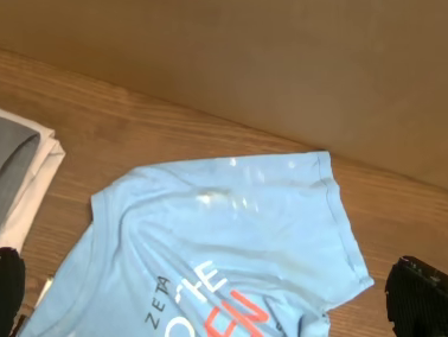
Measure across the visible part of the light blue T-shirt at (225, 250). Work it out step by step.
Physical span ≈ 35.4 cm
Opposite edges: (69, 255), (357, 247)
Span in the image = √((357 − 69)² + (255 − 247)²) = 288 px
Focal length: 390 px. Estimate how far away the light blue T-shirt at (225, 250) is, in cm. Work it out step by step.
Depth = focal length × physical span / span in the image = 390 × 35.4 / 288 = 47.9 cm
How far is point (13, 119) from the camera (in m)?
0.409
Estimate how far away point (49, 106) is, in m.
0.478
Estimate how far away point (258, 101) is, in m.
0.481
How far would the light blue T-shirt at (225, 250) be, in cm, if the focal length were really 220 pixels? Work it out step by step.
Depth = focal length × physical span / span in the image = 220 × 35.4 / 288 = 27.0 cm
